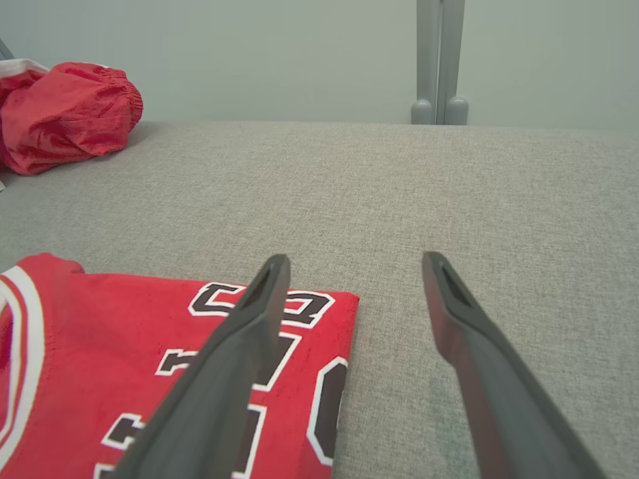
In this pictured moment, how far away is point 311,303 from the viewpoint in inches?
6.98

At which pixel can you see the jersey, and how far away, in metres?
(111, 333), 0.186 metres

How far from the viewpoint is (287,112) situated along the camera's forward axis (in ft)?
2.310

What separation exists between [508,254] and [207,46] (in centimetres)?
68.1

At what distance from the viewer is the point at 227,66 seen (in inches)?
26.32

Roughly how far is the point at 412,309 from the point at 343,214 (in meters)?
0.092

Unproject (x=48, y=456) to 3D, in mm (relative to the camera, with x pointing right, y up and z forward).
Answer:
(-121, -97, 152)

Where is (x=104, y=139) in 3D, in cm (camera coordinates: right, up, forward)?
(-23.2, 10.9, 37.3)

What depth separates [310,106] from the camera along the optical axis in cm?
67.9

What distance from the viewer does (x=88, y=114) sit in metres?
0.355

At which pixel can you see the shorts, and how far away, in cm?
[57,108], 34.6 cm

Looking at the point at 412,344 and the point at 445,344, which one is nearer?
the point at 445,344

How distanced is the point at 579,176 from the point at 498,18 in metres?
0.395

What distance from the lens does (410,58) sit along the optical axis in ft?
1.850

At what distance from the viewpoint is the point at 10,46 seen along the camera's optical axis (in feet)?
2.564

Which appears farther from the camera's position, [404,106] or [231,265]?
[404,106]

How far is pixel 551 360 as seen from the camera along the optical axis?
0.151 meters

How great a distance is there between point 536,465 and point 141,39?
85.6cm

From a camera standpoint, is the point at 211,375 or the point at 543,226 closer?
the point at 211,375
